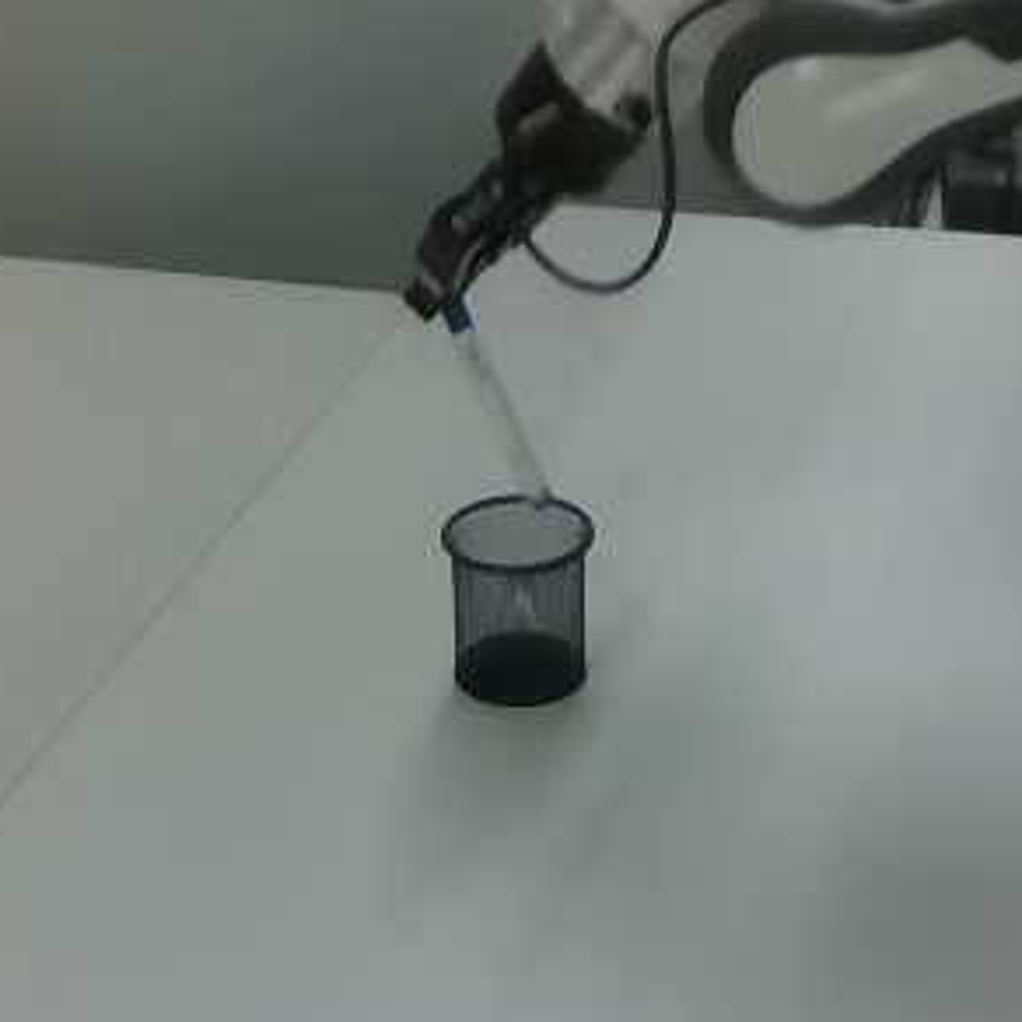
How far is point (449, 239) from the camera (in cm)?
112.2
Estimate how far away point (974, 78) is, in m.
0.905
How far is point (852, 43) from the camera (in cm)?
91.6
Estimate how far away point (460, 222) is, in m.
1.111
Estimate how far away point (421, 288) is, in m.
1.193
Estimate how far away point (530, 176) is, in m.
1.104
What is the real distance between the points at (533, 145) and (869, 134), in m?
0.217
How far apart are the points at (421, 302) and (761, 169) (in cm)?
28.6
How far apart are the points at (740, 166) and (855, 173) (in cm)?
5.2
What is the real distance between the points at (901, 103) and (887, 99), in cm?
0.6
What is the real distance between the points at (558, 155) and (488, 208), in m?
0.047
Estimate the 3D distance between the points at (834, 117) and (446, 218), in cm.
24.8
